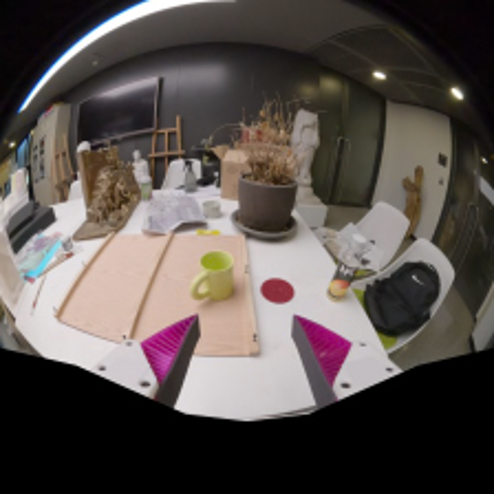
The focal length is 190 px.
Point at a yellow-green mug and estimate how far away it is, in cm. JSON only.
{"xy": [212, 274], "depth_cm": 40.0}
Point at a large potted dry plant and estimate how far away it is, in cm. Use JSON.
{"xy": [267, 195], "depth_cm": 62.7}
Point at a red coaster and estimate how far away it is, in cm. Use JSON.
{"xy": [278, 290], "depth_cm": 49.4}
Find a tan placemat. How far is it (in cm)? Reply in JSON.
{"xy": [221, 309], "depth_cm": 42.7}
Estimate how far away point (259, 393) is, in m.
0.266
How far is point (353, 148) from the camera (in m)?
2.704
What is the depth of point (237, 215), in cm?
80.6
